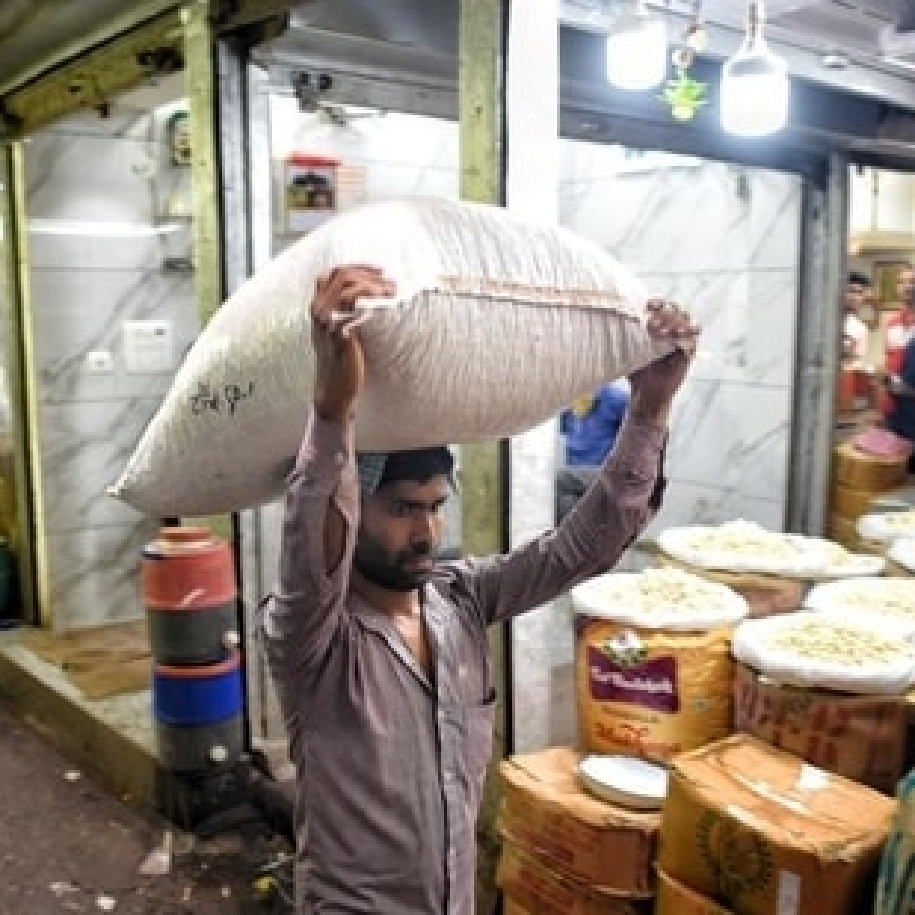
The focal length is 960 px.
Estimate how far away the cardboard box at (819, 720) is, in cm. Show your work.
Edge pixels: (734, 711), (905, 746)
Actual size ≈ 39.5 cm
Size in pixels = sqrt((905 - 734)^2 + (746 - 711)^2) = 175 px
Distance from the camera = focal length * actual size / size in pixels = 960 * 39.5 / 175 = 216.7 cm
